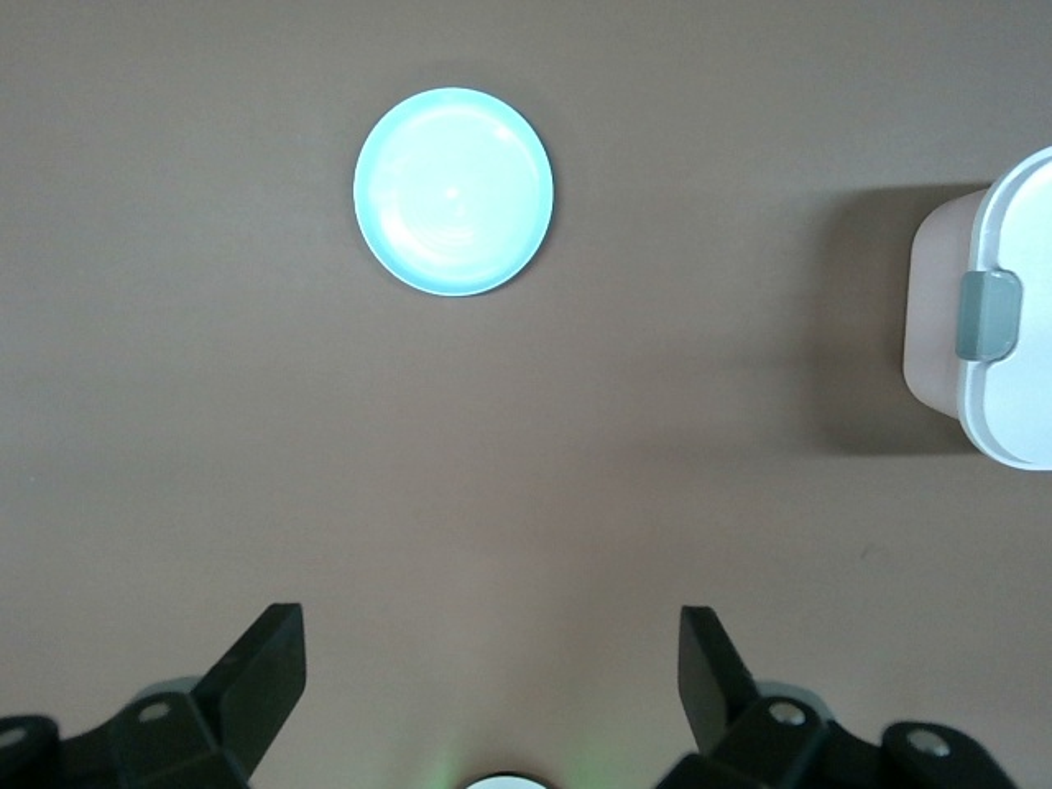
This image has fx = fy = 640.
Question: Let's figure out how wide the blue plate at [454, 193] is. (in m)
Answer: 0.185 m, roughly.

